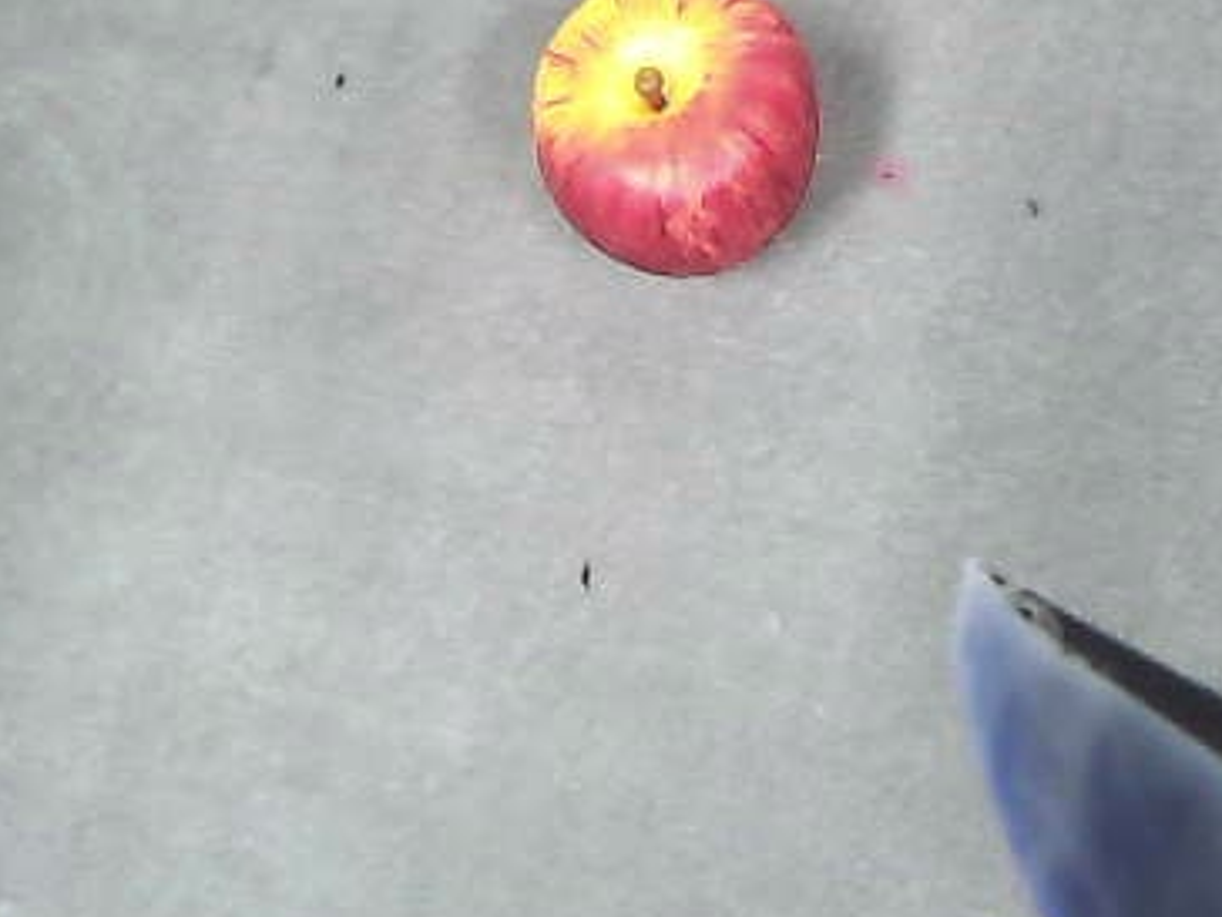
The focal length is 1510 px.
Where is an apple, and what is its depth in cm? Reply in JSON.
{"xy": [673, 112], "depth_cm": 35.2}
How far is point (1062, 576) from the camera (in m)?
0.35
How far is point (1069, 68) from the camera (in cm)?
40.1
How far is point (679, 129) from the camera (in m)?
0.35
